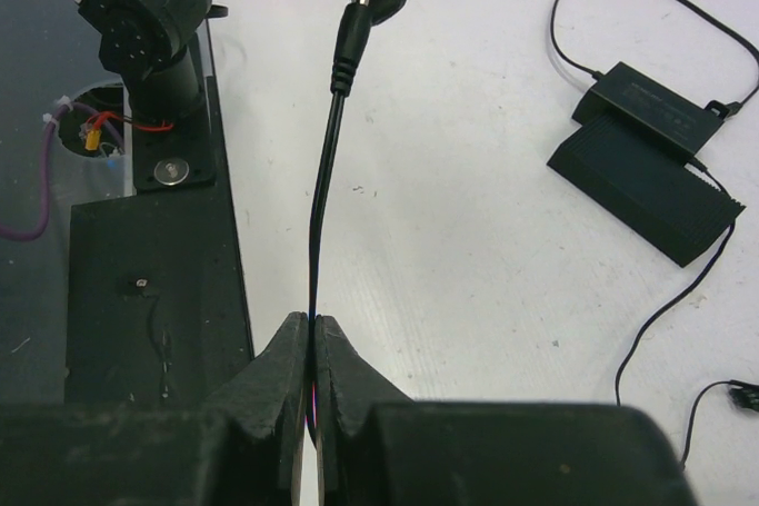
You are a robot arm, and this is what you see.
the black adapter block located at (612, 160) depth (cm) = 41
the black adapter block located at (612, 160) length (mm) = 136
